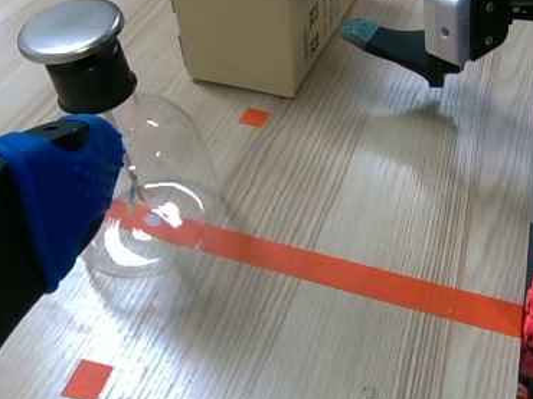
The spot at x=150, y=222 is 44mm above the table.
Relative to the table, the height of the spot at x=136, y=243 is 34mm.
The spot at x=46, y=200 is 222mm above the table.
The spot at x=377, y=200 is 0mm above the table.
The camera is 289mm above the table.
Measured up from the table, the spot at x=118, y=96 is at 117mm.
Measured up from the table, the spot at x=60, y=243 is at 212mm.
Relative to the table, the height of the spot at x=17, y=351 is 0mm.
